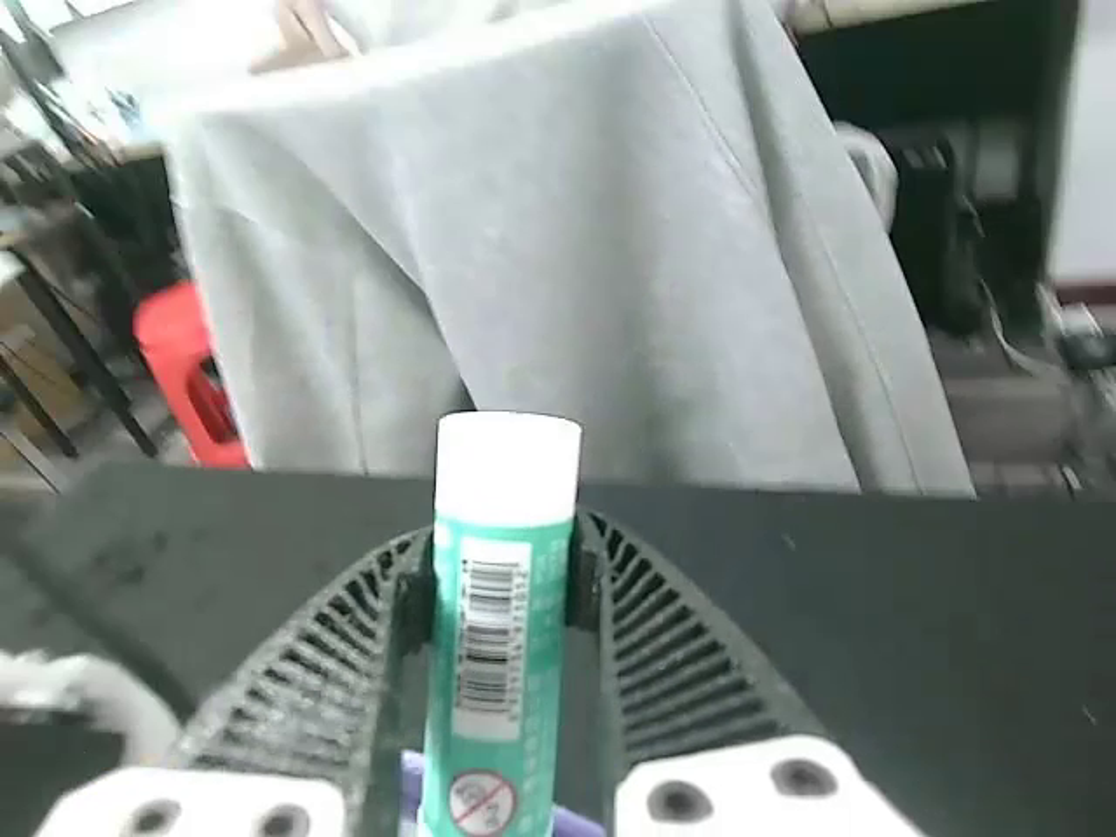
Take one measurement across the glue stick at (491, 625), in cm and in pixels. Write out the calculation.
True size ≈ 2.1 cm
Endpoints: (435, 622), (564, 630)
Size in pixels = √((564 − 435)² + (630 − 622)²) = 129 px
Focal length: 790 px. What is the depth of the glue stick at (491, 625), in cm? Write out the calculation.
Depth = focal length × true size / size in pixels = 790 × 2.1 / 129 = 12.9 cm
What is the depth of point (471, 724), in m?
0.126
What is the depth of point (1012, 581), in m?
0.367
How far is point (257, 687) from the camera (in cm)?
9.4
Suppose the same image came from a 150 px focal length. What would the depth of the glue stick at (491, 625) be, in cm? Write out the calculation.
Depth = focal length × true size / size in pixels = 150 × 2.1 / 129 = 2.4 cm
